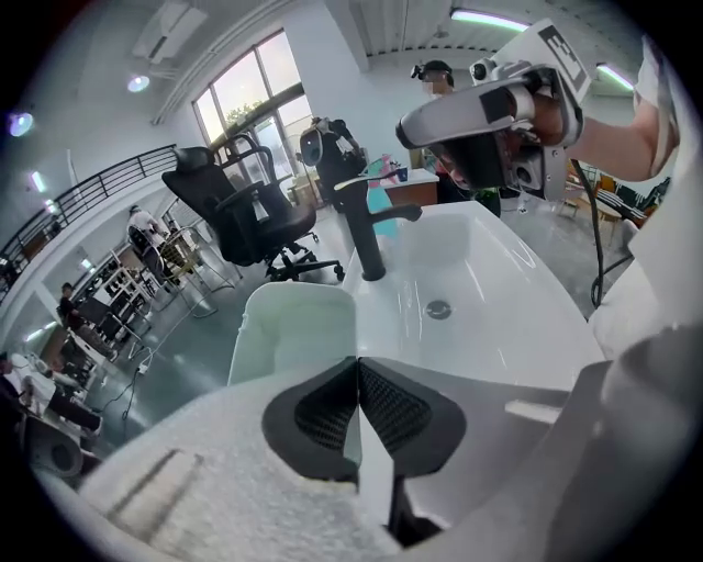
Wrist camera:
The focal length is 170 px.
**How far away from the viewer does the faucet seen at (366, 225) sit? I need it in inches.**
10.1

**Calculate the distance from the faucet seen at (366, 225) to point (393, 139). I need it in inches.**
139.9

**Do you think point (488, 313) or point (311, 197) is closer to the camera?**
point (488, 313)

**Please tell me the depth of point (376, 306) as seen from the camera. I need it in inches.**
10.5

**how far away is point (248, 278) from the camera in this shot
I need it in inches.**
62.7

**depth of point (419, 249)
I need it in inches.**
19.0

**How far is point (393, 139) from where the picture was taken? I need it in inches.**
103.3

**depth of point (424, 294)
I need it in inches.**
16.0

